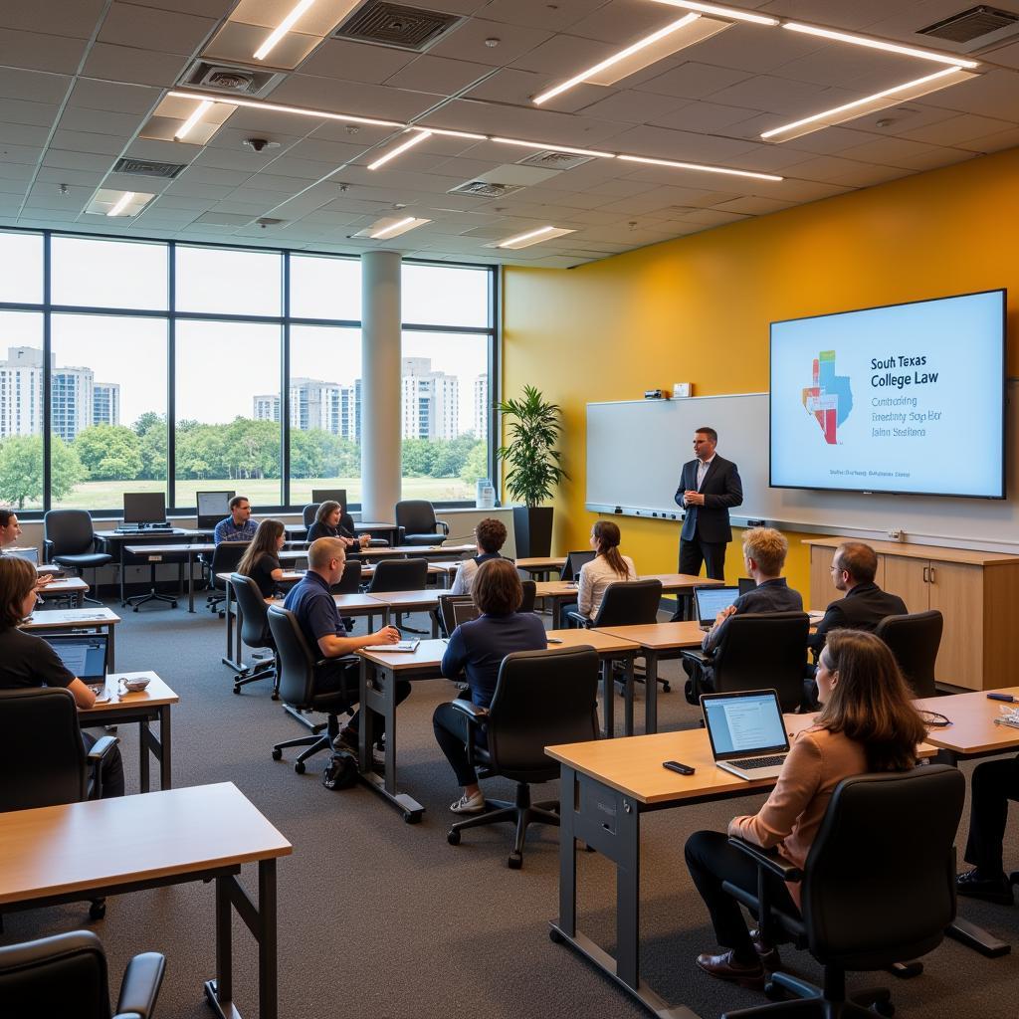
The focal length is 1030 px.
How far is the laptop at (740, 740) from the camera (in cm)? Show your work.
Opposite edges: (746, 691), (746, 780)
Physical span ≈ 28.4 cm
Span in the image = 780 − 691 = 89 px
Depth = focal length × physical span / span in the image = 1030 × 28.4 / 89 = 328.7 cm
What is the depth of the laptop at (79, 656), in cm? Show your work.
Opposite edges: (42, 639), (107, 639)
Physical span ≈ 25.7 cm
Span in the image = 107 − 42 = 65 px
Depth = focal length × physical span / span in the image = 1030 × 25.7 / 65 = 407.2 cm
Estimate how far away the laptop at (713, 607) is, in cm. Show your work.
Opposite edges: (694, 595), (739, 595)
Physical span ≈ 25.4 cm
Span in the image = 739 − 694 = 45 px
Depth = focal length × physical span / span in the image = 1030 × 25.4 / 45 = 581.4 cm
